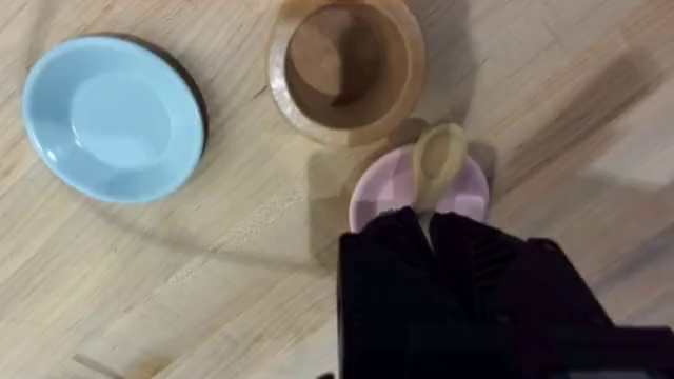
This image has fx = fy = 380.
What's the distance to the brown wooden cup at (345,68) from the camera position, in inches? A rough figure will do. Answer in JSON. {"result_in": 7}
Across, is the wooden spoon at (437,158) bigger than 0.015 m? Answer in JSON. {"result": true}
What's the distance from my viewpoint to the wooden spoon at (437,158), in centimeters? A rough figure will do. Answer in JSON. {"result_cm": 21}
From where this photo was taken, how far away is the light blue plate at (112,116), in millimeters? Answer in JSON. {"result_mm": 185}
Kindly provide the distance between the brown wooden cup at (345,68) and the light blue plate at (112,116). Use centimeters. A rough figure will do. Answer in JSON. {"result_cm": 12}
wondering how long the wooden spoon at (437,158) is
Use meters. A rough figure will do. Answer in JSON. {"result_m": 0.04}
